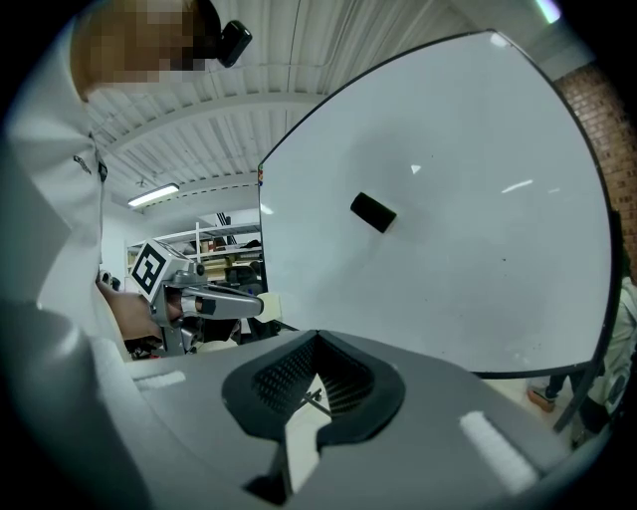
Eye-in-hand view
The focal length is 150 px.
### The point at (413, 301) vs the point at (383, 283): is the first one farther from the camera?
Nope.

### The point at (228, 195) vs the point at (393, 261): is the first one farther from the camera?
Yep.

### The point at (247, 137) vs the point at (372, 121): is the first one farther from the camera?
Yep.

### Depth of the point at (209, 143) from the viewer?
63.4 in.

